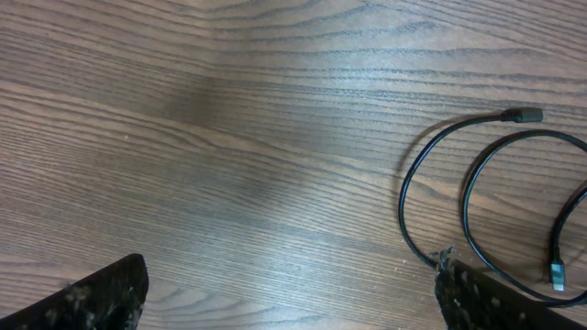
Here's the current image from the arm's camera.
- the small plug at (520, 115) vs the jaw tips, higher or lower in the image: Higher.
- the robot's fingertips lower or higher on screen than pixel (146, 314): Higher.
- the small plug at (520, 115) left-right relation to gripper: Right.
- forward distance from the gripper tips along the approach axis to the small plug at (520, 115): 17 centimeters.
